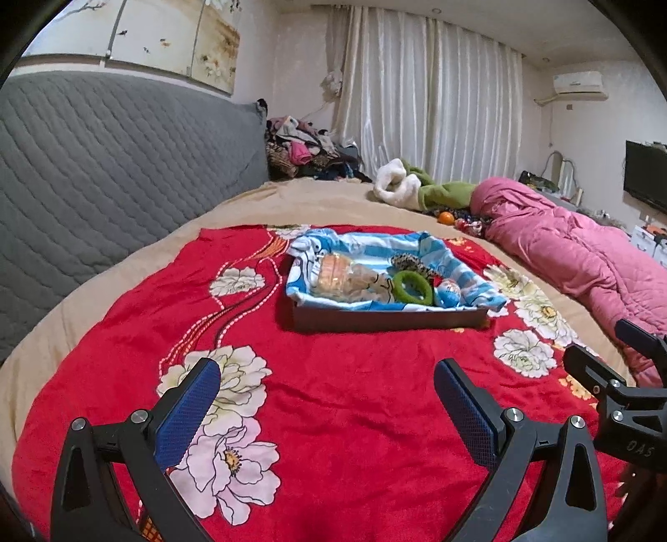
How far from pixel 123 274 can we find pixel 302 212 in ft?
2.002

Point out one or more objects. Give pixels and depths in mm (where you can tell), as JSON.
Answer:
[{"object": "dark brown tray", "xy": [388, 319], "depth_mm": 341}, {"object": "blue egg-shaped toy", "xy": [447, 292], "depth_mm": 373}, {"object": "red floral blanket", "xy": [342, 400], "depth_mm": 236}, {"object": "blue-and-white striped cloth", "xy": [463, 271], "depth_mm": 429}, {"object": "green ring", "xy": [413, 288]}, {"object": "leopard-print scrunchie", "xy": [407, 263], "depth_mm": 457}]

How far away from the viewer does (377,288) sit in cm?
38.9

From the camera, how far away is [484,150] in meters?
2.271

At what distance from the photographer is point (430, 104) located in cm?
208.2

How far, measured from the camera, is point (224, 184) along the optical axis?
1072 mm

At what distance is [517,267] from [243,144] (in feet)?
4.763

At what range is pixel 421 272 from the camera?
432 millimetres

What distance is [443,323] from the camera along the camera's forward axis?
35.3cm

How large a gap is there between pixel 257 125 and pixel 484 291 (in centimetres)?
171.3

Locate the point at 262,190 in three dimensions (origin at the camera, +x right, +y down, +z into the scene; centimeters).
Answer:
(-34.3, -48.4, 121.6)

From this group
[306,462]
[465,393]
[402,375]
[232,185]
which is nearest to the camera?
[465,393]

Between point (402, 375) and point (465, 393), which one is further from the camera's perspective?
point (402, 375)

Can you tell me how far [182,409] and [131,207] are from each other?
73.0cm

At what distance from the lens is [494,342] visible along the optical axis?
325 mm

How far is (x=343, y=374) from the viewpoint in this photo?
0.269 m

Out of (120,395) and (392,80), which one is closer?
(120,395)

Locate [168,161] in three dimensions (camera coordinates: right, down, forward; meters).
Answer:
(-0.544, -0.418, 0.672)
